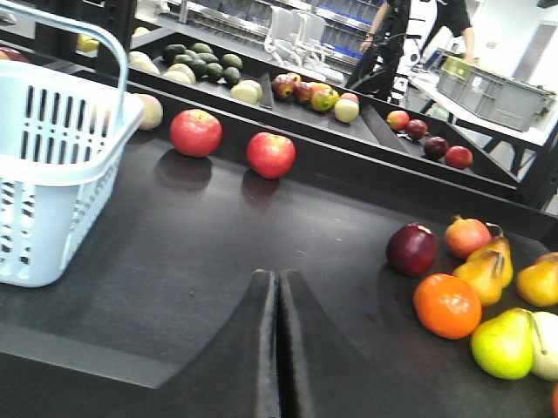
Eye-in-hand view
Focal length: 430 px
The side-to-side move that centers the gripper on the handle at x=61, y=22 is 19.9cm to the left.
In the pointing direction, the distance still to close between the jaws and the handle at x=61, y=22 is 34.1cm.
